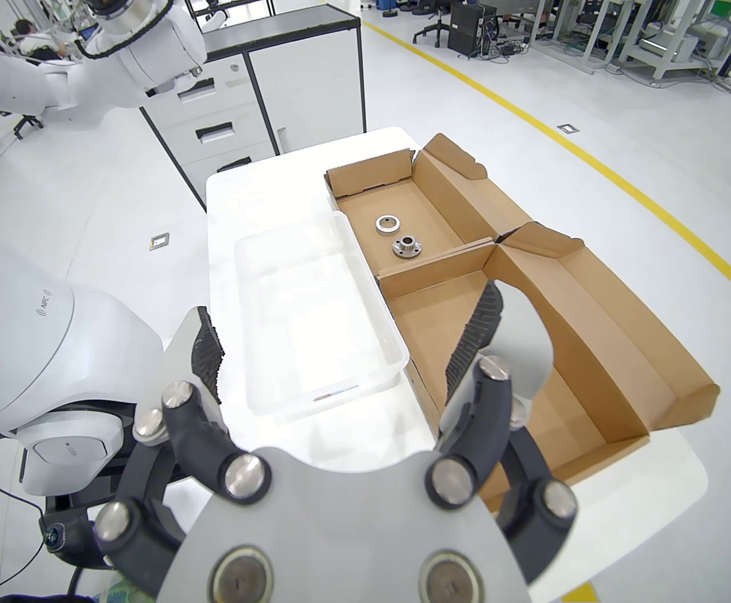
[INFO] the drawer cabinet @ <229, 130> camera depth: 0.98 metres.
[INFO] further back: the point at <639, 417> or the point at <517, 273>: The point at <517, 273>.
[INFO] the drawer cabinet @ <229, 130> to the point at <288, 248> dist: 0.75 metres.
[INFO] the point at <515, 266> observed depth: 0.43 metres.
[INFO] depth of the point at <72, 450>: 0.37 metres.
